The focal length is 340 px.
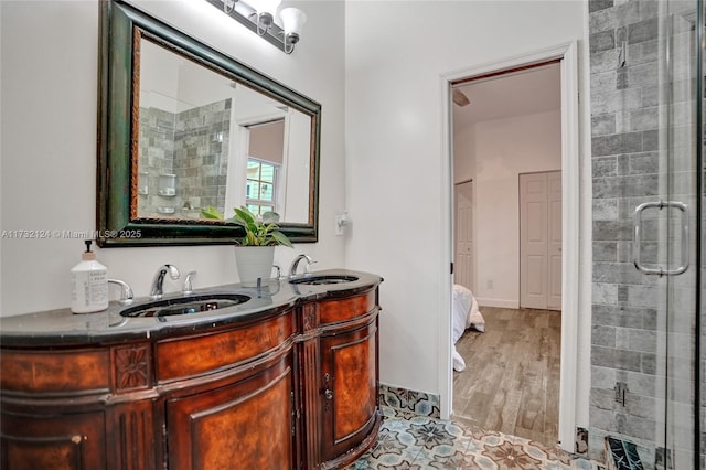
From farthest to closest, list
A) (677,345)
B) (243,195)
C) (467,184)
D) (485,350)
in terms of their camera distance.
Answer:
(467,184), (485,350), (243,195), (677,345)

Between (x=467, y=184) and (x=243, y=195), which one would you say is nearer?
(x=243, y=195)

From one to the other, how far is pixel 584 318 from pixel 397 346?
3.70 ft

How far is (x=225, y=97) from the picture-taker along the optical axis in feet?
5.67

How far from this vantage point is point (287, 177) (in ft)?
7.02

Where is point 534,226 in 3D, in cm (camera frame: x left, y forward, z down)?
(-272, 517, -12)

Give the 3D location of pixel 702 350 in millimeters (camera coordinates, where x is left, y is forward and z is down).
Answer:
(-1182, 1166, 390)

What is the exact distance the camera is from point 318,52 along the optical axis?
2381mm

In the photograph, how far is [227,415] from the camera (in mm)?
1073

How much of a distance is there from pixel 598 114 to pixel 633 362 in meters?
1.30

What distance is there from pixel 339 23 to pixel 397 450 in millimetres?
2880

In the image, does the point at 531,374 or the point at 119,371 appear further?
the point at 531,374

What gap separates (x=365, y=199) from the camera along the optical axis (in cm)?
253

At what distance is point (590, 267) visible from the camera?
1.86m

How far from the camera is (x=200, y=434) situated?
1.01m

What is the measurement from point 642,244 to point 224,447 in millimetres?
2058

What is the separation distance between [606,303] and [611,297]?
4cm

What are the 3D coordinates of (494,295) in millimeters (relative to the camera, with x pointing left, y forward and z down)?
(-2192, 5328, 930)

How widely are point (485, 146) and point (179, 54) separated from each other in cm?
490

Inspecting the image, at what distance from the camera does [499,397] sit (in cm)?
248

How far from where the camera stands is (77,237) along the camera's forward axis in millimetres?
1197

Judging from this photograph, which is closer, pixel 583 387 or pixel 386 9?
pixel 583 387

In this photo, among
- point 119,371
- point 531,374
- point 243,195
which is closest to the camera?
point 119,371
